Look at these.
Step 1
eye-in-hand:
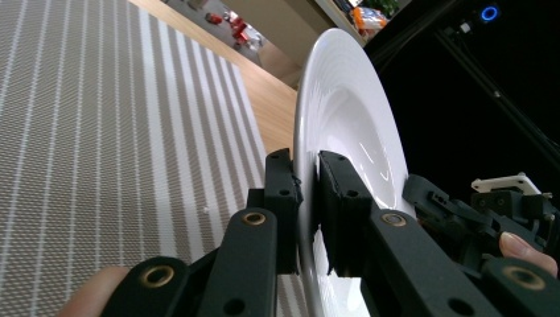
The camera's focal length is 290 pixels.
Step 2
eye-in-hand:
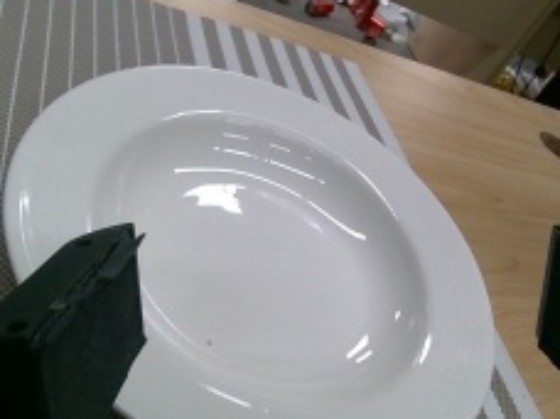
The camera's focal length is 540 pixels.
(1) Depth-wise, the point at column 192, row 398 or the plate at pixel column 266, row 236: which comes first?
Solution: The point at column 192, row 398
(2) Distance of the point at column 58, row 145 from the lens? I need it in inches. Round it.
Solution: 8 inches
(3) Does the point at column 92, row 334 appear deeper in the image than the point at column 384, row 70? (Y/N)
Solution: N
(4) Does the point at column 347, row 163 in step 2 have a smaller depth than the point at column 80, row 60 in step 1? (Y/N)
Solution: N
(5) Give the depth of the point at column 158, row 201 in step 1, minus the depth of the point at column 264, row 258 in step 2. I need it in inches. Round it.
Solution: -2 inches
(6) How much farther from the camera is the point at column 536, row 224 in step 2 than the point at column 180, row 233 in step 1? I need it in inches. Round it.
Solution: 8 inches
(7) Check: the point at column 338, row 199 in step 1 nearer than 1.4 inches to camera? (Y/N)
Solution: N
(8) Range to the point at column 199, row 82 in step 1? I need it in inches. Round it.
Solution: 13 inches
